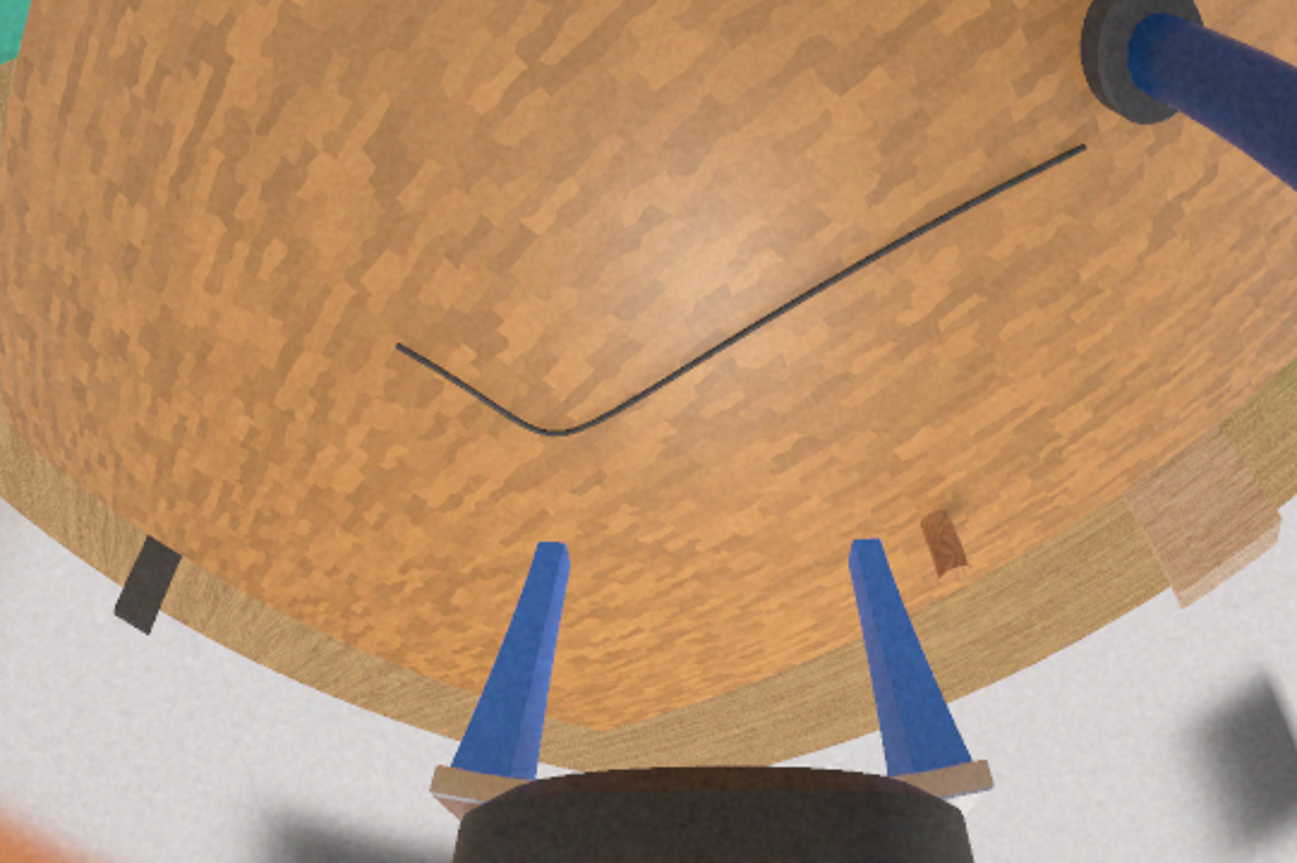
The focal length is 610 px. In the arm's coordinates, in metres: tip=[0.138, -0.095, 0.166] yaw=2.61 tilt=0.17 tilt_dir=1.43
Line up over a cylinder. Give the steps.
Cylinder: at (945, 547)
Going straight down, the gripper lands at: (678, 178)
Gap right in the picture ≈ 0.219 m
Gap up in the picture ≈ -0.315 m
Picture right, in the arm's axes = (cos(yaw), sin(yaw)) = (cos(2.61), sin(2.61)) = (-0.862, 0.507)
Picture up, in the arm's axes = (-sin(yaw), cos(yaw)) = (-0.507, -0.862)
Move = gap right × picture right + gap up × picture up = 0.219 × (-0.862, 0.507) + (-0.315) × (-0.507, -0.862) = (-0.029, 0.383) m
New position = tip + move = (0.138, -0.095) + (-0.029, 0.383) = (0.109, 0.288) m
Distance to move = √((-0.029)² + 0.383²) = 0.384 m
Lined up before moving (within 0.02 m)? 0.384 ≥ 0.02, so no
